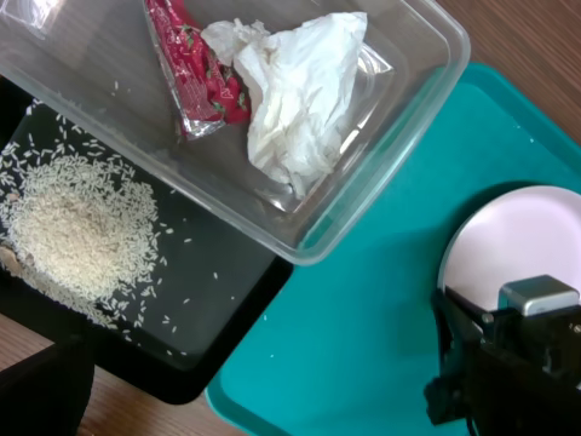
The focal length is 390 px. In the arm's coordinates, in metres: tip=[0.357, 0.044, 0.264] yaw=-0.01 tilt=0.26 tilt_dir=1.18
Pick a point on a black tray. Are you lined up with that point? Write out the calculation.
Black tray: pixel (174, 379)
Where the gripper would land: (251, 194)
Gap right in the image ≈ -0.077 m
Gap up in the image ≈ -0.184 m
Image right, in the arm's axes = (cos(yaw), sin(yaw)) = (cos(-0.01), sin(-0.01)) = (1.000, -0.010)
Image up, in the arm's axes = (-sin(yaw), cos(yaw)) = (0.010, 1.000)
Move = gap right × image right + gap up × image up = -0.077 × (1.000, -0.010) + (-0.184) × (0.010, 1.000) = (-0.079, -0.183) m
Target = tip + move = (0.357, 0.044) + (-0.079, -0.183) = (0.278, -0.139) m
Length of the move = √((-0.079)² + (-0.183)²) = 0.199 m
Lined up (within 0.02 m)? 0.199 ≥ 0.02, so no
